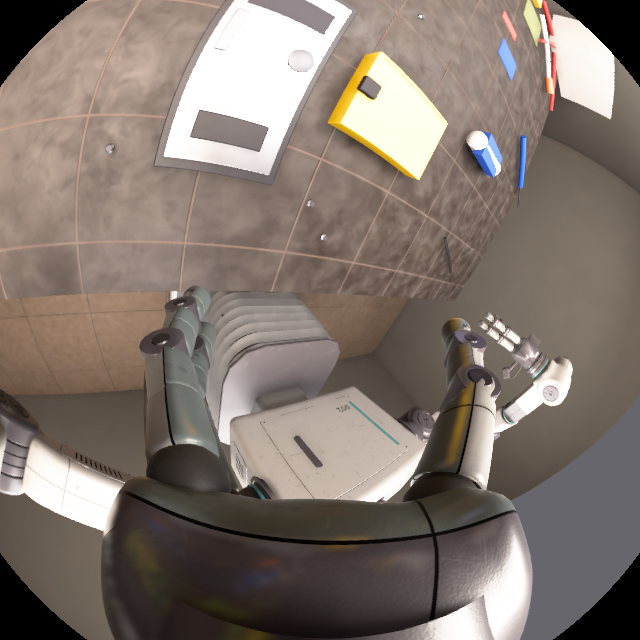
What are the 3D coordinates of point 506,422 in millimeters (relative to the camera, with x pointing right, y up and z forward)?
(580, -319, 534)

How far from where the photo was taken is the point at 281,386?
1.941 feet

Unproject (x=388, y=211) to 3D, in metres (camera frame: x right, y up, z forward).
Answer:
(0.135, 0.214, 0.425)

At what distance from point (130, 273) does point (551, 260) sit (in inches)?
93.11

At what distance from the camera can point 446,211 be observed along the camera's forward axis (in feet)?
1.69

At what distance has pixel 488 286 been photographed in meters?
1.72

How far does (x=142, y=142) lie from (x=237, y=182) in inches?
5.43

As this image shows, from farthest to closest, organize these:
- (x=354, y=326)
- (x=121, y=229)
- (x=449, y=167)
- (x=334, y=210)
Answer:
1. (x=354, y=326)
2. (x=449, y=167)
3. (x=334, y=210)
4. (x=121, y=229)

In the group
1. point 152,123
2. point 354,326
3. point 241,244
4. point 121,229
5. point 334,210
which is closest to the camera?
point 152,123

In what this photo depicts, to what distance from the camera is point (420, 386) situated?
2.31m

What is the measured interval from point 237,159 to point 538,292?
2.18m

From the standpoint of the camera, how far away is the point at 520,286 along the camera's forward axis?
1.48 m

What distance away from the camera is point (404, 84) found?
21.2 centimetres

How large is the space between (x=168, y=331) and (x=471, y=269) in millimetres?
1064

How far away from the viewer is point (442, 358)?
211.0 cm

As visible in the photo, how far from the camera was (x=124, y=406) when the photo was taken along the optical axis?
1155 mm

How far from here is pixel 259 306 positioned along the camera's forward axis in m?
0.58

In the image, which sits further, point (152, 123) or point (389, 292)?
point (389, 292)

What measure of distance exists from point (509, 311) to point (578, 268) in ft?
2.47

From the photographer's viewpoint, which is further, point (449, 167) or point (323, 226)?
point (449, 167)

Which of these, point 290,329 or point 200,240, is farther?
point 290,329

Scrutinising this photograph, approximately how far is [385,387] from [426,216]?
218.0 centimetres

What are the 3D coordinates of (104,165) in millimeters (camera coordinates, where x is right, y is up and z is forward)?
(-244, 175, 149)
